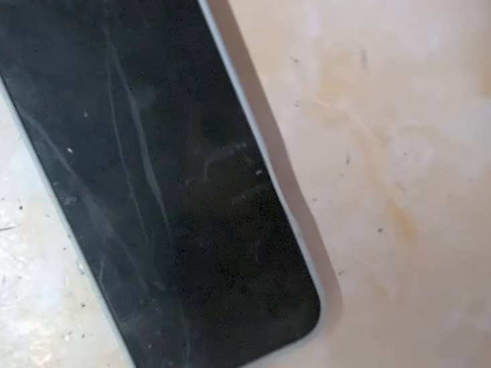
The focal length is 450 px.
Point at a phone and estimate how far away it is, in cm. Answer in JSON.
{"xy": [98, 28], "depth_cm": 15.1}
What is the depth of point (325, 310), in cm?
15.9
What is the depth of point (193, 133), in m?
0.155
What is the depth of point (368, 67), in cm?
16.1
